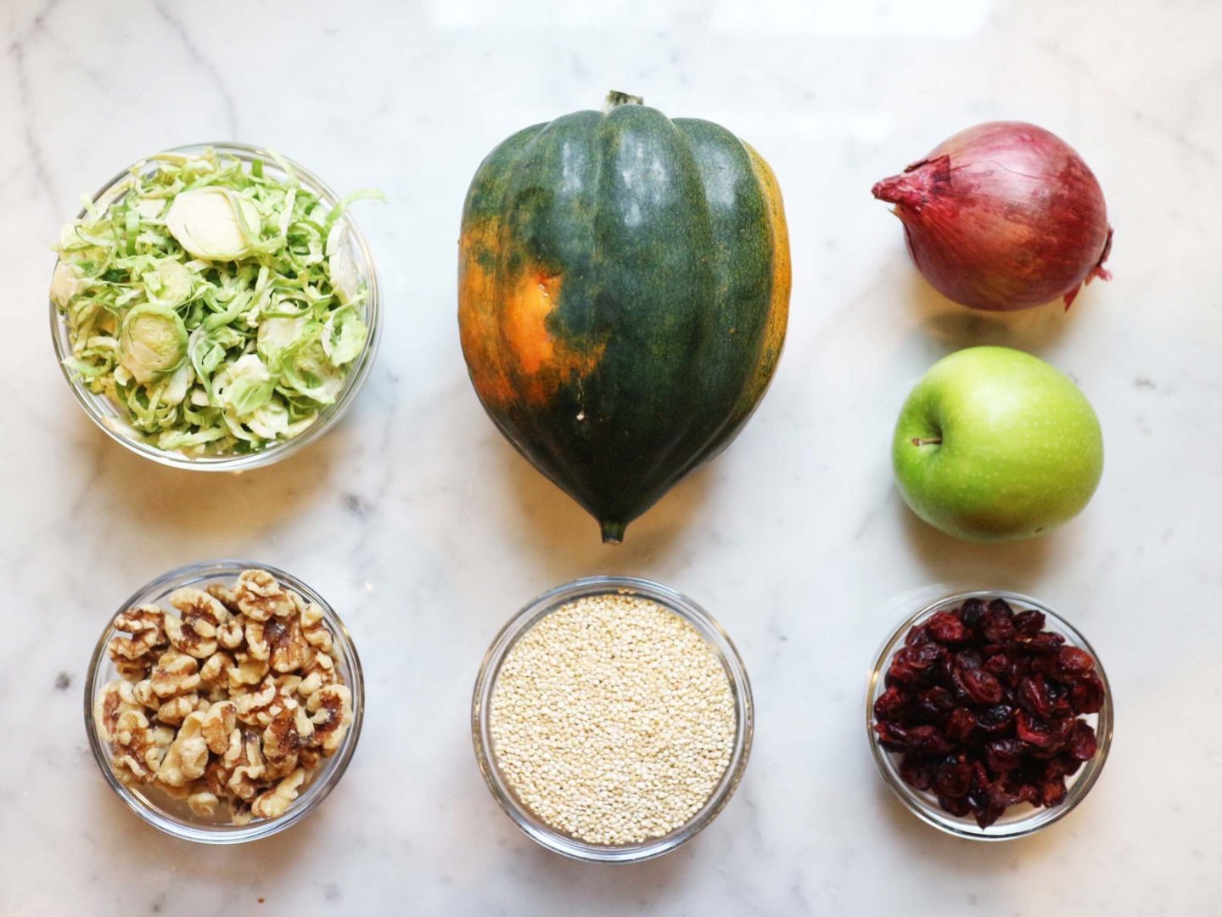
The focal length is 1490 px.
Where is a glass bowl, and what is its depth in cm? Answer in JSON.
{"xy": [325, 416], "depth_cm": 55.0}
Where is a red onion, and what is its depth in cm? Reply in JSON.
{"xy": [1003, 216], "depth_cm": 53.5}
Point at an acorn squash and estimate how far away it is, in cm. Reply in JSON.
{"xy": [624, 299], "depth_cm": 49.9}
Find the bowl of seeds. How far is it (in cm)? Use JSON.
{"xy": [611, 720], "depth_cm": 54.6}
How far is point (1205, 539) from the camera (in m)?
0.580
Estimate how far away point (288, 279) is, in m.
0.541
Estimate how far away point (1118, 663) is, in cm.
57.9
